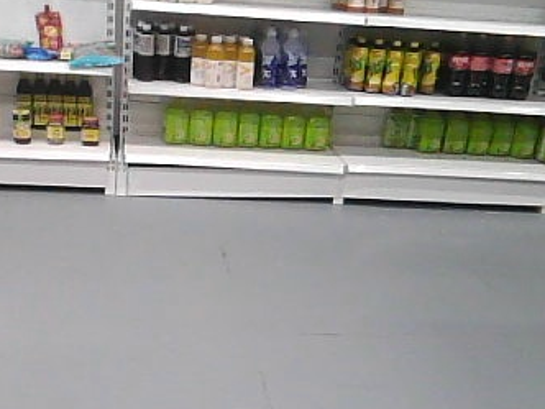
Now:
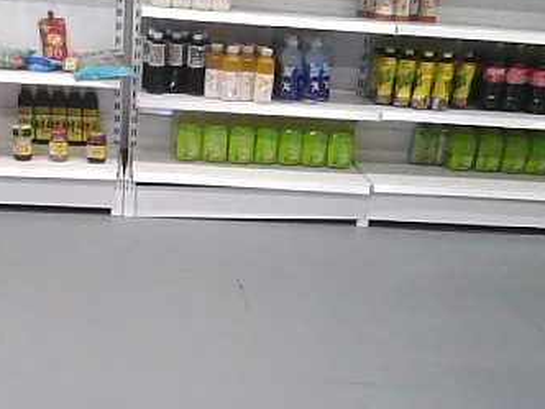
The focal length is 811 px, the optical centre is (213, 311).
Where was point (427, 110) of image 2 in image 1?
[397, 96]
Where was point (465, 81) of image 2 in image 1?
[431, 69]
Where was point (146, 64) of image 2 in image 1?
[137, 54]
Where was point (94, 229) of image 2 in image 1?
[90, 206]
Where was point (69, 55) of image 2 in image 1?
[65, 45]
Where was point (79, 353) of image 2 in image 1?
[78, 310]
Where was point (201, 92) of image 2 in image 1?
[187, 80]
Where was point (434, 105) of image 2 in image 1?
[403, 91]
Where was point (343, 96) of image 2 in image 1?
[320, 83]
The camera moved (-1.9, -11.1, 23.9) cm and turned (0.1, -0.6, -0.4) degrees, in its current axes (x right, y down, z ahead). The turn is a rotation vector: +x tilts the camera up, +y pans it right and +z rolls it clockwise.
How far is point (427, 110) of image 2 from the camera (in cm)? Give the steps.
Same point in image 1: (397, 96)
Lens distortion: small
Without the rotation = (397, 96) rotated by (-0.1, 0.6, 0.4) degrees = (407, 98)
Shift in x = 407 - 427 = -20 px
Pixels from centre = 407 - 213 = 194 px
Depth = (focal length * move right - pixels from centre * move ahead) / shift = (811 * (-1.9) - 194 * 23.9) / (-20) = (-1540.9 - 4636.6) / (-20) = -6177.5 / (-20) = 308.9 cm
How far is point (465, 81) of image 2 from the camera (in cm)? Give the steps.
Same point in image 1: (431, 69)
Lens distortion: small
Without the rotation = (431, 69) rotated by (-0.1, 0.6, 0.4) degrees = (442, 71)
Shift in x = 442 - 465 = -23 px
Pixels from centre = 442 - 213 = 229 px
Depth = (focal length * move right - pixels from centre * move ahead) / shift = (811 * (-1.9) - 229 * 23.9) / (-23) = (-1540.9 - 5473.1) / (-23) = -7014 / (-23) = 305.0 cm
